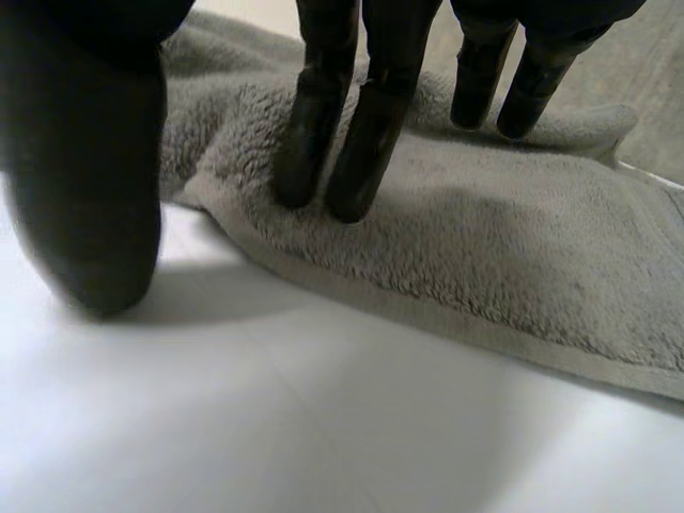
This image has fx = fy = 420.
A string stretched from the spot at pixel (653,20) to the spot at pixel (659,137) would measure 5 in.
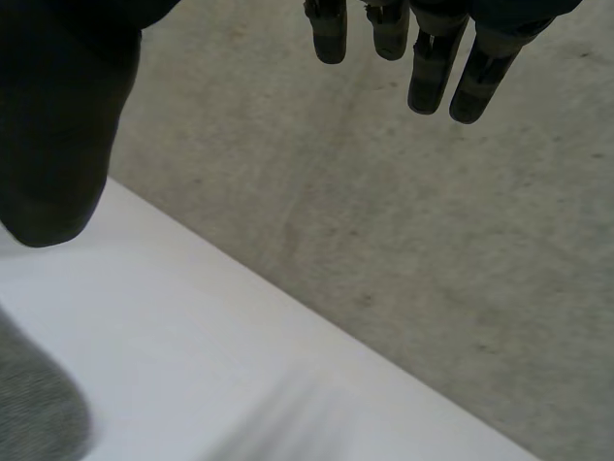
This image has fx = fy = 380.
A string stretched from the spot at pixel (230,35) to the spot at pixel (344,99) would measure 11 in.
